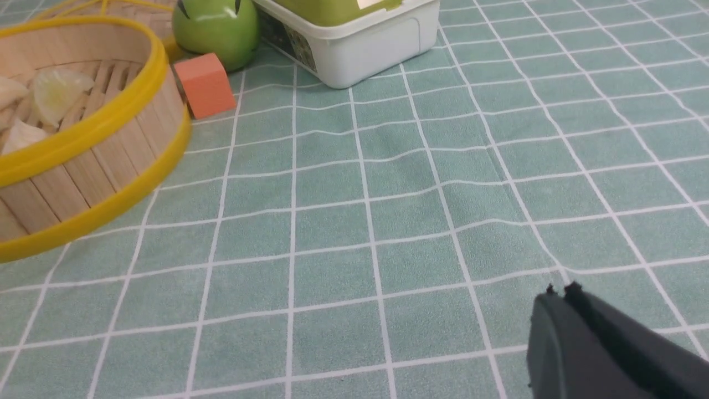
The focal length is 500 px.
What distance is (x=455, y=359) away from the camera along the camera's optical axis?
9.24 inches

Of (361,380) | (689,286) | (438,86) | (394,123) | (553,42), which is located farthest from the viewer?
(553,42)

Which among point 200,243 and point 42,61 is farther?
point 42,61

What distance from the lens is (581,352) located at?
0.288 ft

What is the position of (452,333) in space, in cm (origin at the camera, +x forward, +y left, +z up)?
(24.5, -4.2, -6.1)

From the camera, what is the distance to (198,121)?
40.9 cm

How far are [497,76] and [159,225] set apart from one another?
286 mm

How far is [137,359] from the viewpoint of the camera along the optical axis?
0.824 ft

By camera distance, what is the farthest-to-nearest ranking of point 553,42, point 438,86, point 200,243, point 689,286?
point 553,42
point 438,86
point 200,243
point 689,286

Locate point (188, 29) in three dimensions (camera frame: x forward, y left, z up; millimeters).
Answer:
(419, 146, 149)

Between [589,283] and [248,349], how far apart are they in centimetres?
17.6

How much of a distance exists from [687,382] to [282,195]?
0.909ft

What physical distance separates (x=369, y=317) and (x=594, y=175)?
0.173 metres

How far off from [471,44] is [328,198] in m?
0.234

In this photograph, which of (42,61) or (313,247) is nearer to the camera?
(313,247)

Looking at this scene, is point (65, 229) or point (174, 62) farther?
point (174, 62)

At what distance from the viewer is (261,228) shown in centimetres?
31.1

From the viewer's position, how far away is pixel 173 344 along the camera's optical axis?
0.255m

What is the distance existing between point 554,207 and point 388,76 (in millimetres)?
199

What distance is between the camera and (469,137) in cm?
36.0

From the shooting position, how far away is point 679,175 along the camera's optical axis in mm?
311

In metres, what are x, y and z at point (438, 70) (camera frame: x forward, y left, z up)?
(0.435, -0.063, 0.119)

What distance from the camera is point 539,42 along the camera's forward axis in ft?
1.491
